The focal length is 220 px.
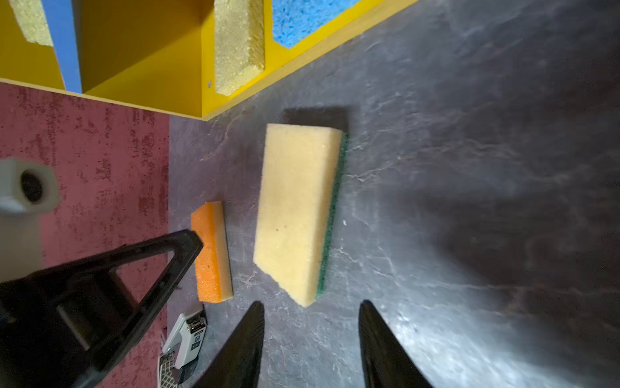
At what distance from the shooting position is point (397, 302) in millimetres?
130

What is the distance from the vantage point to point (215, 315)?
31.9cm

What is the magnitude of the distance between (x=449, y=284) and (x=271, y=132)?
0.148 metres

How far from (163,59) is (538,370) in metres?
0.405

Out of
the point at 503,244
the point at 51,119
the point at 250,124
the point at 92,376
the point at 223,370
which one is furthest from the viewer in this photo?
the point at 51,119

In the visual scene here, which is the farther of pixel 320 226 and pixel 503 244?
pixel 320 226

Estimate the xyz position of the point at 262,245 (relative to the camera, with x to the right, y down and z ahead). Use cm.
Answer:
(-4.1, 4.1, 18.9)

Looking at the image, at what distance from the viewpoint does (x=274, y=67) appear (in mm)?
189

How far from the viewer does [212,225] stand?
28.3 cm

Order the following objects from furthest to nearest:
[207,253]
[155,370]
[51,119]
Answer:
[155,370]
[51,119]
[207,253]

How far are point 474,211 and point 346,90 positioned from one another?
0.102 m

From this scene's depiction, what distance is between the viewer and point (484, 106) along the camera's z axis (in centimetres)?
9.9

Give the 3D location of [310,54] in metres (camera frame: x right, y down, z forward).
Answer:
(0.000, -0.099, 0.166)

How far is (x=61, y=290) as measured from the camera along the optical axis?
0.403 ft

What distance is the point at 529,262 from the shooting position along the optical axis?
91mm

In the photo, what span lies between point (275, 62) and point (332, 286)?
176 millimetres

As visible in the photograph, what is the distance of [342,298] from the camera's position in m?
0.158

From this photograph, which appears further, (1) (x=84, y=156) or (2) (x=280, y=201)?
(1) (x=84, y=156)

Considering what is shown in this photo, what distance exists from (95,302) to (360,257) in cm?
16.5

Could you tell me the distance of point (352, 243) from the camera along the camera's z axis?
0.151 m

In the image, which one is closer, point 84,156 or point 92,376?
point 92,376

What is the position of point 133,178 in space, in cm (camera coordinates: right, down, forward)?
(-41.6, -3.3, 51.3)

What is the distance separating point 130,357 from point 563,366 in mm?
765
